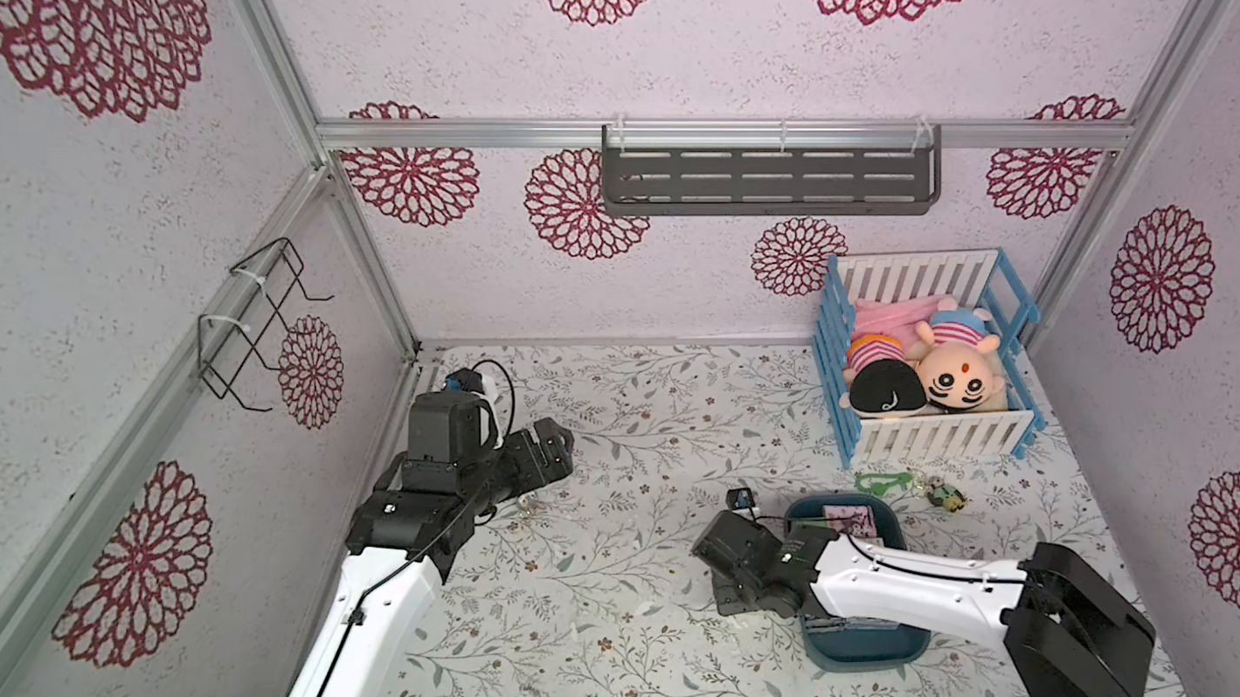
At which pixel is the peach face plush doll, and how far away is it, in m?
(954, 350), 1.042 m
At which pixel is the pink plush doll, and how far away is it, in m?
(888, 327), 1.139 m
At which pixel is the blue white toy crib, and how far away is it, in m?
(987, 279), 1.126 m
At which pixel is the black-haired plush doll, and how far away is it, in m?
(884, 383), 1.016 m
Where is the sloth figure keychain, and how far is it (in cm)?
(948, 497), 100.9 cm
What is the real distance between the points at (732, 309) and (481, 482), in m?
0.731
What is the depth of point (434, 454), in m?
0.566
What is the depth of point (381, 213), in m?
1.066
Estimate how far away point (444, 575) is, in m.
0.535
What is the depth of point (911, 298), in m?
1.143
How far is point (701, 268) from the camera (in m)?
1.174
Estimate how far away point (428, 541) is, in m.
0.507
